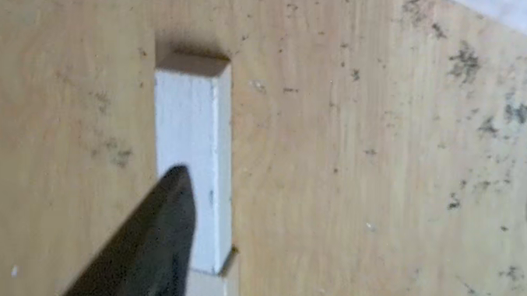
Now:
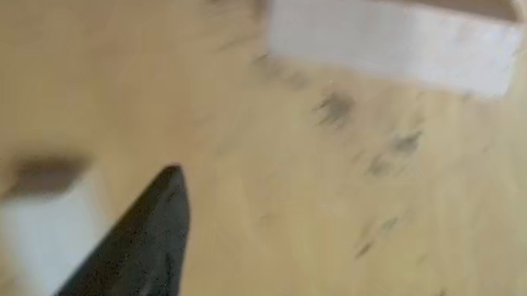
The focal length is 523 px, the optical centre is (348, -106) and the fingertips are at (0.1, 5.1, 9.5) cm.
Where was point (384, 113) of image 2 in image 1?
[506, 80]
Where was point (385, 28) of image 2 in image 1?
out of view
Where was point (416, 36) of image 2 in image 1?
out of view
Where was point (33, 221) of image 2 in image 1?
[169, 98]
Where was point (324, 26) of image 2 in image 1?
out of view
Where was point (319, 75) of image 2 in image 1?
[458, 31]
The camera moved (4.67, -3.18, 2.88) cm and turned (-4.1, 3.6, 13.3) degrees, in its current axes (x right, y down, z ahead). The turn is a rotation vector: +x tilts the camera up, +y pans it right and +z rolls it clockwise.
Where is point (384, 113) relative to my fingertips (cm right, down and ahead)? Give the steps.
Match in image 1: (506, 80)
Lens distortion: small
Without the rotation = (506, 80) rotated by (4.1, -3.6, -13.3) degrees = (501, 0)
Parallax in x = 501 − 384 = 117 px
Pixels from centre = 501 − 348 = 153 px
Depth = (focal length × move right − pixels from centre × move ahead) ÷ parallax = (523 × 4.67 − 153 × 2.88) ÷ 117 = (2442.41 − 440.64) ÷ 117 = 2001.77 ÷ 117 = 17.1 cm
Right of the camera ≈ 1.2 cm
Down from the camera ≈ 6.7 cm
From the fingertips = (right, down, depth) − fingertips = (1.2, 6.7, 17.1) − (0.1, 5.1, 9.5) = (1.1, 1.6, 7.6) cm
Would closing now pinch that exact spot? no
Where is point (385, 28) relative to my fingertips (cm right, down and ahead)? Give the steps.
Match in image 1: out of view, so can't triangulate
Depth ≈ 15.1 cm
Right of the camera ≈ 1.1 cm
Down from the camera ≈ 3.6 cm
From the fingertips = (right, down, depth) − fingertips = (1.1, 3.6, 15.1) − (0.1, 5.1, 9.5) = (1.0, -1.5, 5.6) cm
Would closing now pinch that exact spot? no
